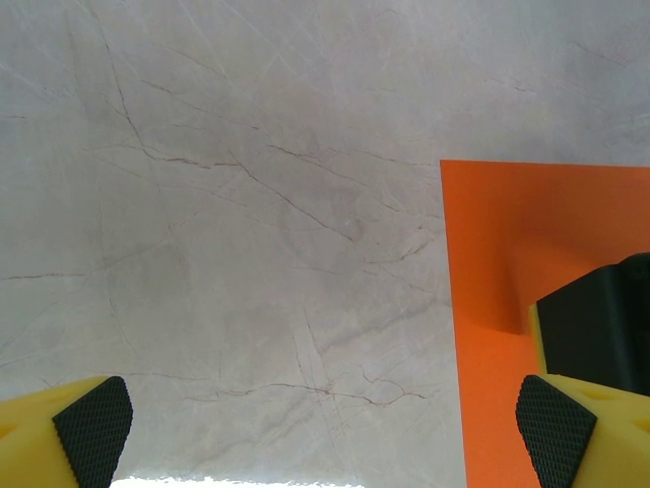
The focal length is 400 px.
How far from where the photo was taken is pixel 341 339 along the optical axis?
0.580 feet

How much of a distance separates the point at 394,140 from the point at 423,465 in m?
0.16

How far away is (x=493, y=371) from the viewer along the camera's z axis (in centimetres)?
20.9

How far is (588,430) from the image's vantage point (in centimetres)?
7.0

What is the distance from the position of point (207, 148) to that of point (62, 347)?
0.09 m

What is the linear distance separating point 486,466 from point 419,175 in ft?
0.51

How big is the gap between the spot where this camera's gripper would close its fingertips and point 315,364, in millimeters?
80

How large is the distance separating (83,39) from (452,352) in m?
0.21

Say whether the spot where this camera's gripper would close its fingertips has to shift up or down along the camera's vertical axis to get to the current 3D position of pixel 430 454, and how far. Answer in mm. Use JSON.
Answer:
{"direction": "down", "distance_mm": 66}

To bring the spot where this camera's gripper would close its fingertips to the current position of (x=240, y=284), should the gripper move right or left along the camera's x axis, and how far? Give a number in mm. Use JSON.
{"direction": "left", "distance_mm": 33}

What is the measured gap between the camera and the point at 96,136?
0.474 ft

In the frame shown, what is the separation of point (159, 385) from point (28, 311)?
5.1 centimetres

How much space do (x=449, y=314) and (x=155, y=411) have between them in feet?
0.46

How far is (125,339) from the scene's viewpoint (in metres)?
0.14

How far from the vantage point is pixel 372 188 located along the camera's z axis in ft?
0.62

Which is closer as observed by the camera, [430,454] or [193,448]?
[193,448]

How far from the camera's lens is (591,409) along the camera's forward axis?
0.07 meters

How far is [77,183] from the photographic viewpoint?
141mm

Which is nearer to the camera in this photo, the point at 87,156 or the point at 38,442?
the point at 38,442

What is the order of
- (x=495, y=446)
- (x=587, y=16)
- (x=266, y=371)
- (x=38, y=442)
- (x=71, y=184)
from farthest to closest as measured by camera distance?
(x=587, y=16) > (x=495, y=446) > (x=266, y=371) > (x=71, y=184) > (x=38, y=442)

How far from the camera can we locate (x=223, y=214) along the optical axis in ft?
0.53

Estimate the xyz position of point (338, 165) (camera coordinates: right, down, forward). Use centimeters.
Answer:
(0.9, -3.6, 18.2)

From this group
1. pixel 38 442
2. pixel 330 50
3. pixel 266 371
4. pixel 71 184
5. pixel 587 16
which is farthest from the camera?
pixel 587 16

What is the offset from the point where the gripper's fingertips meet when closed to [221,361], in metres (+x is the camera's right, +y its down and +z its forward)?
(-0.039, 0.010, 0.064)

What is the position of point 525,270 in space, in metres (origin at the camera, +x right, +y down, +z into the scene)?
(0.116, 0.014, 0.223)

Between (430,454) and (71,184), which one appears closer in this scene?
(71,184)

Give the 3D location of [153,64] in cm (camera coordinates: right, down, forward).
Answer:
(-6.4, -7.0, 15.4)
